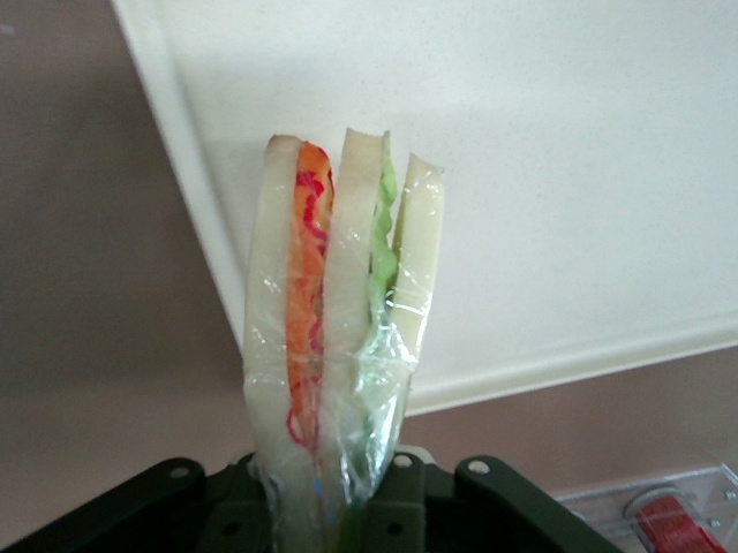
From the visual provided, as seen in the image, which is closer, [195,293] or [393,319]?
[393,319]

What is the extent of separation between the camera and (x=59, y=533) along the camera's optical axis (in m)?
0.09

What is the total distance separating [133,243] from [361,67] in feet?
0.43

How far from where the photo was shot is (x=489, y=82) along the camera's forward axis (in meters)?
0.19

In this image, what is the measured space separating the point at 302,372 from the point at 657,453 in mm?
368

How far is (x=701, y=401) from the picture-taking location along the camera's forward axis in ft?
1.08

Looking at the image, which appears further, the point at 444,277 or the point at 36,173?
the point at 444,277

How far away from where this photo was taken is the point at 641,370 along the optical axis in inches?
11.92

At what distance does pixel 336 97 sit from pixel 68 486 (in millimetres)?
286

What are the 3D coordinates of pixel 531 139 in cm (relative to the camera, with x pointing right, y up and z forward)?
(7.4, 6.7, 20.9)

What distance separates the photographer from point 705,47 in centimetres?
20.0

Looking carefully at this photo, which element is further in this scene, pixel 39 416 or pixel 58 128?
pixel 39 416

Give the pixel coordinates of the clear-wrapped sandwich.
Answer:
[334, 324]

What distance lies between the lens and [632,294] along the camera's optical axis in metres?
0.27

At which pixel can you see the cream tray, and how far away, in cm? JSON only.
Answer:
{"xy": [554, 173], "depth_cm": 21.9}

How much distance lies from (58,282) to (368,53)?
17.8 centimetres

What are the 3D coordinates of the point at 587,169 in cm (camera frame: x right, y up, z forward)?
(10.7, 5.6, 22.1)

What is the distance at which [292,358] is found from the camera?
0.338 ft

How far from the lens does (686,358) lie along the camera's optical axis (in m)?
0.30
